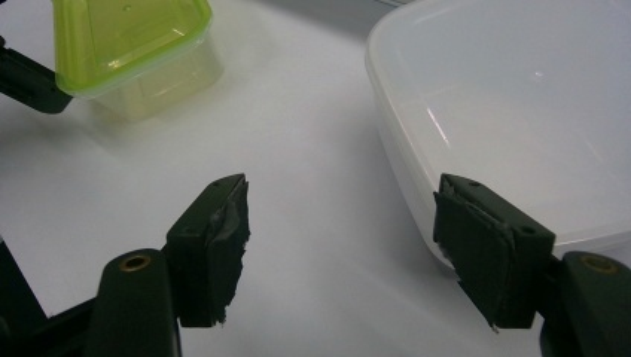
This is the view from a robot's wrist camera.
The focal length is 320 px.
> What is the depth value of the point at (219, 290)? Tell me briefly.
The point at (219, 290) has a depth from the camera of 7.3 cm.
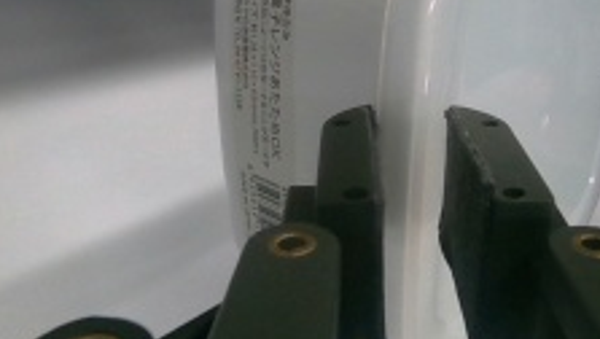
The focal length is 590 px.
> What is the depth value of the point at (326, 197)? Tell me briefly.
The point at (326, 197) has a depth from the camera of 8.2 cm.
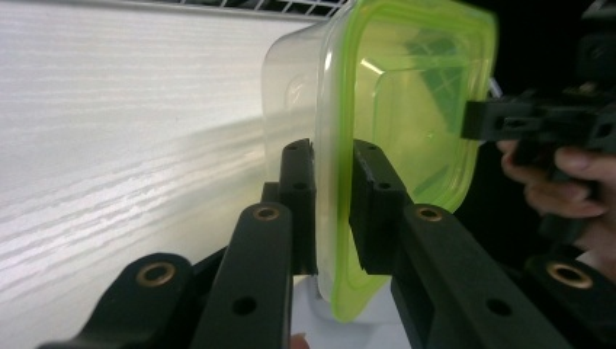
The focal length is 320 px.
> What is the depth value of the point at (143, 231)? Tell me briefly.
The point at (143, 231) has a depth from the camera of 28.9 cm.
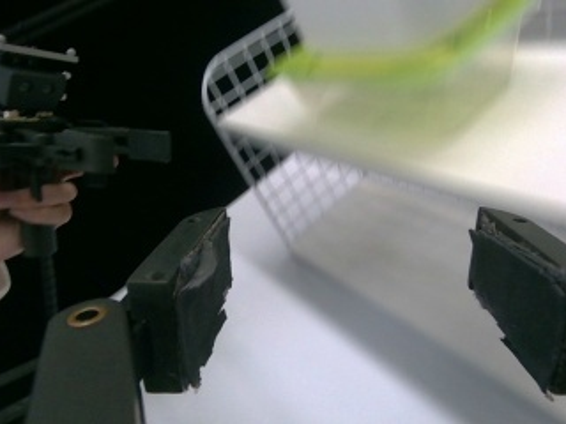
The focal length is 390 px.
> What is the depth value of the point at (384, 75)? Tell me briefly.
The point at (384, 75) has a depth from the camera of 22.6 cm.
